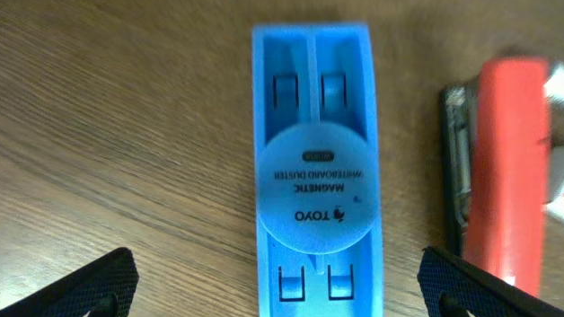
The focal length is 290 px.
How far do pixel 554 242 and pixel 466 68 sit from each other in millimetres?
99

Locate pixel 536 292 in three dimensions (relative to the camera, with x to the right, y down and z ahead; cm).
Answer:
(10.1, 5.3, 11.4)

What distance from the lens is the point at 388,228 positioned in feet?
0.482

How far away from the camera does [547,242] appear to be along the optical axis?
0.147m

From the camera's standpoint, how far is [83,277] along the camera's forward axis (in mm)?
72

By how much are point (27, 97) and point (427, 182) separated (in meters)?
0.212

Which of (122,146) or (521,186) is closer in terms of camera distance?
(521,186)

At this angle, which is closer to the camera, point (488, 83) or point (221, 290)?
point (488, 83)

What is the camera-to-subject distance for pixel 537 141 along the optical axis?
110 millimetres

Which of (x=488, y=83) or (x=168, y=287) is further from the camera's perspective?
(x=168, y=287)

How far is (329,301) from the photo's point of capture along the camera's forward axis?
136mm

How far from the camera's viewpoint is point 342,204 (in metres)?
0.120

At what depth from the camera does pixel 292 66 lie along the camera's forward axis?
140 mm

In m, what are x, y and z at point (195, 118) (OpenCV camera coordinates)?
(-0.045, -0.021, 0.150)

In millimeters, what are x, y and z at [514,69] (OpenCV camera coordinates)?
(89, -34, 110)

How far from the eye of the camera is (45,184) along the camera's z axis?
14.8cm

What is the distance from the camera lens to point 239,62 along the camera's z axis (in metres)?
0.152

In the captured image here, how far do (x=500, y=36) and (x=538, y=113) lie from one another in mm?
66

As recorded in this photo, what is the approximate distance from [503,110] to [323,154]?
0.070m

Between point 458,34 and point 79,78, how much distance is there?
20.0cm
